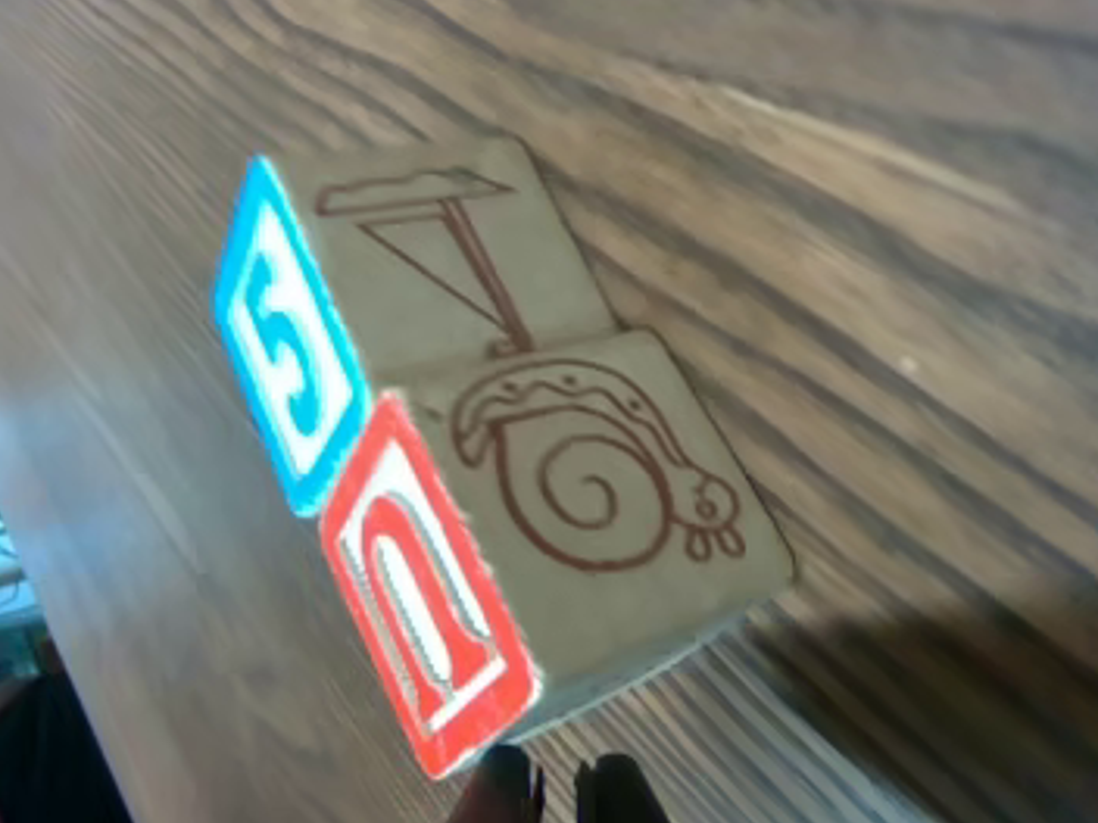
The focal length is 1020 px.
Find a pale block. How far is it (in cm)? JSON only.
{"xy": [550, 540], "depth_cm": 8.6}
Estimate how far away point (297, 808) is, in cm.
25.3
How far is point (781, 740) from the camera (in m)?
0.10
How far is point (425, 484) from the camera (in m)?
0.09
